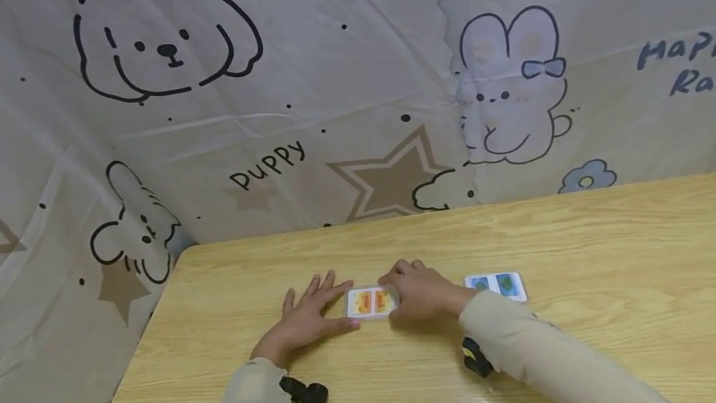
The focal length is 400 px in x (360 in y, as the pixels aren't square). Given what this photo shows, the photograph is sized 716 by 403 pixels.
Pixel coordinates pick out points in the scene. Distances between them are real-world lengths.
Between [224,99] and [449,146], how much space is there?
330 mm

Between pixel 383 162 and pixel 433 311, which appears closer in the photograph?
pixel 433 311

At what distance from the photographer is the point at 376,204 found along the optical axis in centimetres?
69.5

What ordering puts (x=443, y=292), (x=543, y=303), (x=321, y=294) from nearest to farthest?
(x=443, y=292)
(x=543, y=303)
(x=321, y=294)

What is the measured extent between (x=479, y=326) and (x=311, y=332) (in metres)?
0.23

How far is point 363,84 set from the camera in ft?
1.75

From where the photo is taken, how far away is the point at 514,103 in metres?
0.55

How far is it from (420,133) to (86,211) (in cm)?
49.9

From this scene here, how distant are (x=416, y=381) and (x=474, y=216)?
0.31 metres

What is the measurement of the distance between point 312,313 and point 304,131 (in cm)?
28.5

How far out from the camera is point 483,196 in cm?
68.0

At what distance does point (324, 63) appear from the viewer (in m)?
0.51

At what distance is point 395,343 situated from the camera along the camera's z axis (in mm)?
540

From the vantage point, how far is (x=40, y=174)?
0.53 meters

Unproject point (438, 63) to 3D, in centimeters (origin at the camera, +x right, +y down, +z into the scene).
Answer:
(10.5, -20.0, 51.5)

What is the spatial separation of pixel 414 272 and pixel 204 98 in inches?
15.26

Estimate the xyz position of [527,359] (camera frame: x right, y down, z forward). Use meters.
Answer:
(0.159, 0.165, 0.373)

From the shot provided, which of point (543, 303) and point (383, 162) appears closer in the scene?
point (543, 303)

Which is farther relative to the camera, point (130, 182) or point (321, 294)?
point (130, 182)

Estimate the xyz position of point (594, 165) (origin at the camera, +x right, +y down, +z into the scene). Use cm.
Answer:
(38.1, -6.4, 63.3)

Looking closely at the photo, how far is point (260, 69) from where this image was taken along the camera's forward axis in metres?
0.52

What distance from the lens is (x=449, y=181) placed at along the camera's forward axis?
65.6 centimetres

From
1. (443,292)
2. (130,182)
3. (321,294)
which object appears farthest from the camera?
(130,182)
